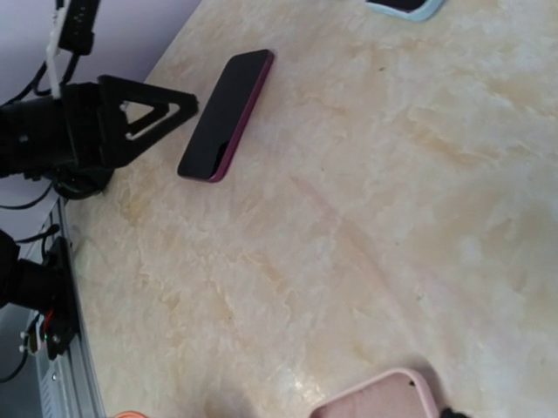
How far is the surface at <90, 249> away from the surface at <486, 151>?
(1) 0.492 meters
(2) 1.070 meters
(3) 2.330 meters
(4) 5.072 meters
1
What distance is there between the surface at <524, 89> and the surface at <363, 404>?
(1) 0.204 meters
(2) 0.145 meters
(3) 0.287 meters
1
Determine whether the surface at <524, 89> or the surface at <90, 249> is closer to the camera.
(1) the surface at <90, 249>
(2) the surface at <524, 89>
2
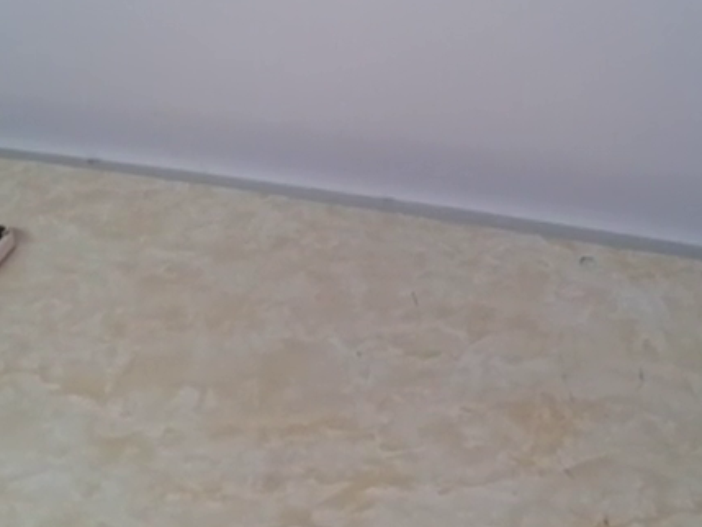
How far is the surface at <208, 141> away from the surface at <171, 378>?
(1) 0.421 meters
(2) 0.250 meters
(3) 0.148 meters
2
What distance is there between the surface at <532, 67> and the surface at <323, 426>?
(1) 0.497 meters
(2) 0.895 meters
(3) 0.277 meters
3
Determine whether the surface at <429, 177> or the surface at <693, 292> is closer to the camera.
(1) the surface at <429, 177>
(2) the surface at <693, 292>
2
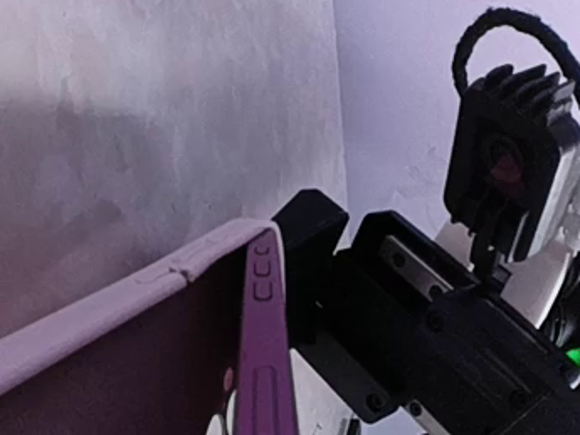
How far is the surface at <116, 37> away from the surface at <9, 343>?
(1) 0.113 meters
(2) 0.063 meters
1
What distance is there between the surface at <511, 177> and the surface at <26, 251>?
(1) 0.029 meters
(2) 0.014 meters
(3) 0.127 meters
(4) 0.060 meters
3
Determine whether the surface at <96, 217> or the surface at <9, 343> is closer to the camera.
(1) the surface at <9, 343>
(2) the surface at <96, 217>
1
